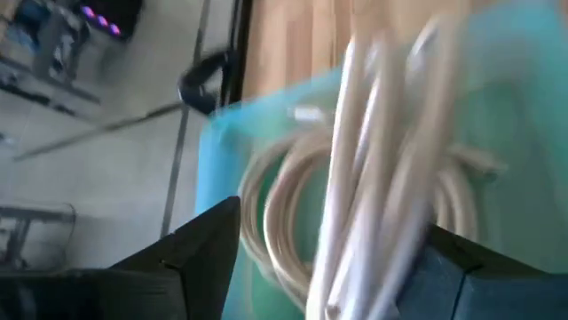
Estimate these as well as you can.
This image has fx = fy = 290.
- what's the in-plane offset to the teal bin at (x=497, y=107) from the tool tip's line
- Right: 13.3 cm, then up: 2.5 cm
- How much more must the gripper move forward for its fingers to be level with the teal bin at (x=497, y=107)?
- Approx. 9.8 cm
